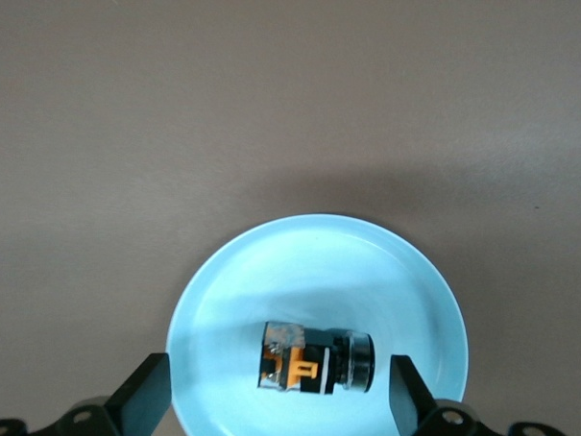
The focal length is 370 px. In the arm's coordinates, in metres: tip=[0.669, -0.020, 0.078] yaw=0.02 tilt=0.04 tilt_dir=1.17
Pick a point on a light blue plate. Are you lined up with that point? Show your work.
Light blue plate: pixel (314, 271)
Spot straight below the gripper: (285, 330)
Gap right in the image ≈ 0.019 m
Gap up in the image ≈ 0.034 m
Image right, in the arm's axes = (cos(yaw), sin(yaw)) = (cos(0.02), sin(0.02)) = (1.000, 0.020)
Image up, in the arm's axes = (-sin(yaw), cos(yaw)) = (-0.020, 1.000)
Move = gap right × image right + gap up × image up = 0.019 × (1.000, 0.020) + 0.034 × (-0.020, 1.000) = (0.018, 0.034) m
Target = tip + move = (0.669, -0.020) + (0.018, 0.034) = (0.687, 0.014) m
Length of the move = √(0.018² + 0.034²) = 0.038 m
Lined up (within 0.02 m)? 0.038 ≥ 0.02, so no
